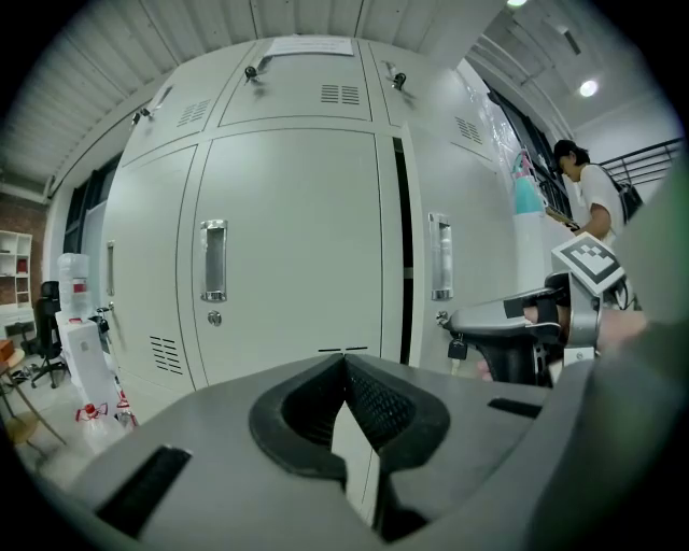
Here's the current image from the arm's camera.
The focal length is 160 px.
* **viewer distance to pixel 467,345:** 15.0 centimeters
* **est. distance pixel 371,306 to pixel 467,345:** 12.5 centimeters
* **measured distance pixel 282,237 to pixel 210,356:** 19.8 centimeters
* **pixel 210,356 range from camera:** 17.7 centimeters
* **measured depth of pixel 371,306:** 20.6 centimeters
* **pixel 282,237 depth estimate:** 18.9 centimeters
